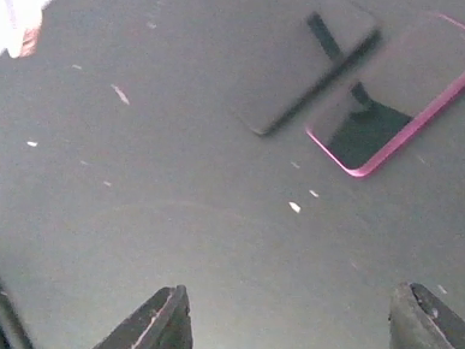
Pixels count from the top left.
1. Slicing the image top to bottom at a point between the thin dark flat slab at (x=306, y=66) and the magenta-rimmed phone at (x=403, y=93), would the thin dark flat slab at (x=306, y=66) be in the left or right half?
left
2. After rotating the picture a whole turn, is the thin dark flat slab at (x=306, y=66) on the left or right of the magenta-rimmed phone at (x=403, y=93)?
left
